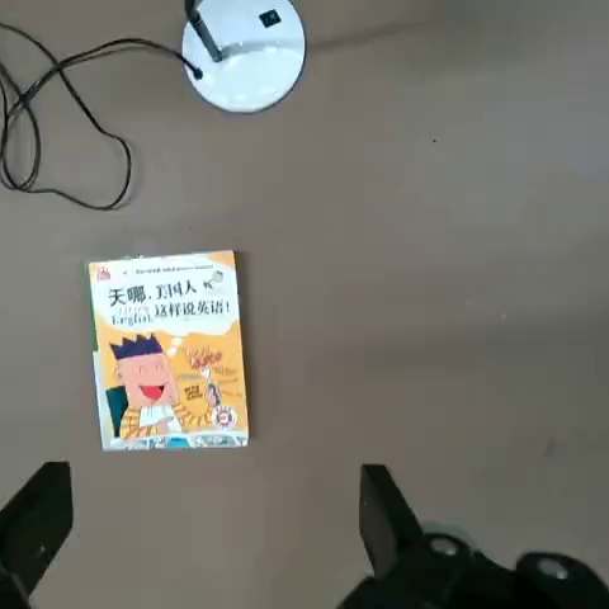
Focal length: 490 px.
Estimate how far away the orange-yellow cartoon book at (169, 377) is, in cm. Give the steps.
Real size ≈ 23.6 cm
Edges: (159, 257), (175, 447)
Size in pixels = √((175 − 159)² + (447 − 257)²) = 191 px
Distance = focal length × real size ÷ size in pixels = 490 × 23.6 ÷ 191 = 60.5 cm
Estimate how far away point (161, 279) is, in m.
0.581
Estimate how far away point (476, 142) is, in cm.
56.6
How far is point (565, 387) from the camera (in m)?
0.594
